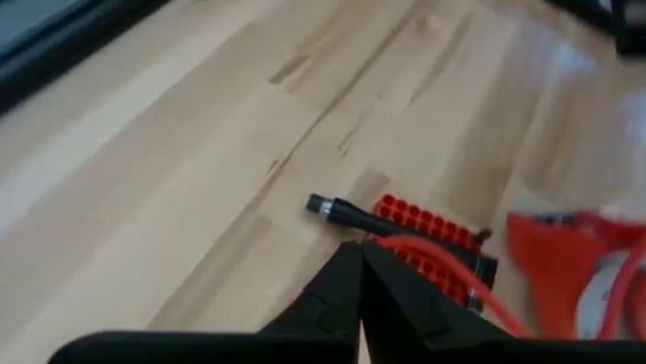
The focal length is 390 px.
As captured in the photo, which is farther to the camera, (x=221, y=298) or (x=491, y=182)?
(x=491, y=182)

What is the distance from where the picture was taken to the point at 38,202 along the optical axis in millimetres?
196

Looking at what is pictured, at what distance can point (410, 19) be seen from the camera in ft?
1.078

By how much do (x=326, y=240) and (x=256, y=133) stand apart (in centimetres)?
8.1

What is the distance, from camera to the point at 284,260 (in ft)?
0.686

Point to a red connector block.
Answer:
(426, 229)

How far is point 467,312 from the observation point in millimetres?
65

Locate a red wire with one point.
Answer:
(486, 295)

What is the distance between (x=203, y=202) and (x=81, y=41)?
0.430ft

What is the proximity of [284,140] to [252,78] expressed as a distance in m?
0.053

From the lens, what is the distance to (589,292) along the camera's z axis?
0.204m

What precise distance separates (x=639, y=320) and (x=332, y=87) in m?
0.229

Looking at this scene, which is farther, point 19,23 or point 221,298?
point 19,23

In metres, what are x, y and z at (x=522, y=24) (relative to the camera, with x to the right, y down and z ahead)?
(0.183, -0.145, 0.360)

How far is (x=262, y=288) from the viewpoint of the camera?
199 mm

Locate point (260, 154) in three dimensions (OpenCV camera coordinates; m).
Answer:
(-0.038, -0.017, 0.237)

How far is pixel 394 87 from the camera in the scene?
28.8 centimetres

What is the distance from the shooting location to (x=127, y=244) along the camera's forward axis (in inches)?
7.70

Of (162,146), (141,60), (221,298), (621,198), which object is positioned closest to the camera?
(221,298)
